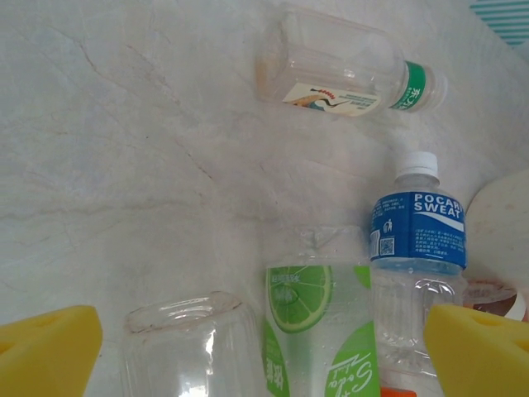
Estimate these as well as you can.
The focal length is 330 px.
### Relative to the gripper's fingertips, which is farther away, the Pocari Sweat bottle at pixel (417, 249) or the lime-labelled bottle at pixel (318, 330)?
the Pocari Sweat bottle

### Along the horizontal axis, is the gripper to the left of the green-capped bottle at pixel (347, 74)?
yes

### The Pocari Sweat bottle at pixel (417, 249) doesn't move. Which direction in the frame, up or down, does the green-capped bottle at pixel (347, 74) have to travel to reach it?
down

